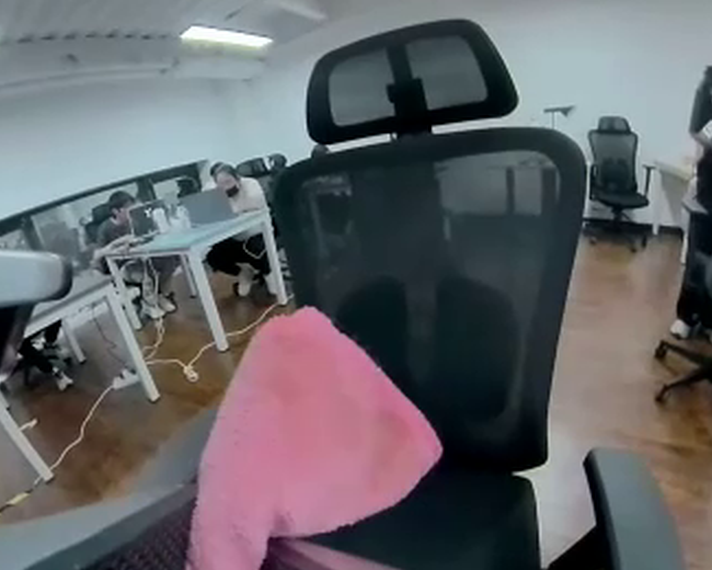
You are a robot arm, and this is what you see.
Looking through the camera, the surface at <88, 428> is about 1.20 meters away.
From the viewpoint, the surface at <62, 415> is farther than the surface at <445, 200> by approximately 0.79 meters.
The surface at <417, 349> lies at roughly 0.52 meters from the camera.
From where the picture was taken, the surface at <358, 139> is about 0.55 meters away.
